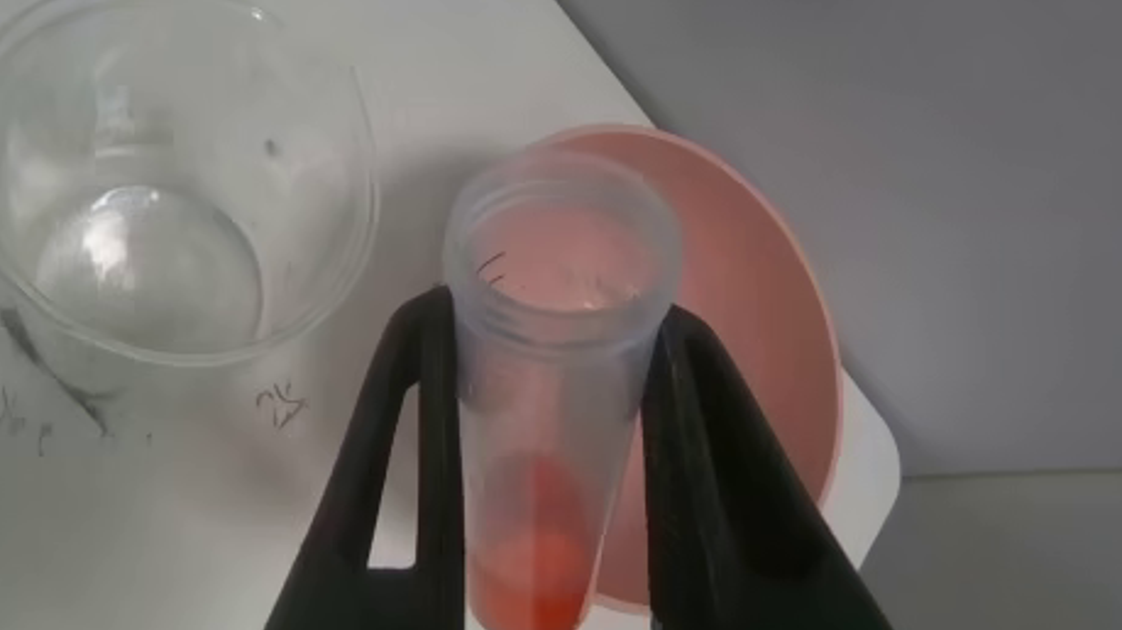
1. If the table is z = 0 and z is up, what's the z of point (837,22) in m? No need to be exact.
It's 0.09 m up.
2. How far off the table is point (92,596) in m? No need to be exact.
Its height is 0.00 m.
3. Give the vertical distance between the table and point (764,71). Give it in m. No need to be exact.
It's 0.06 m up.
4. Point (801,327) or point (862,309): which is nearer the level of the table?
Point (862,309) is lower.
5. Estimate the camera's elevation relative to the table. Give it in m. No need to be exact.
The camera is at 0.26 m.
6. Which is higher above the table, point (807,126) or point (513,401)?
Point (513,401) is higher.
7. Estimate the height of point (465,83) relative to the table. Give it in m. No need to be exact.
It's 0.00 m up.
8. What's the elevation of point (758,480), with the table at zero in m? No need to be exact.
Its height is 0.19 m.
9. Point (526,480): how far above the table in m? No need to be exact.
Its height is 0.15 m.
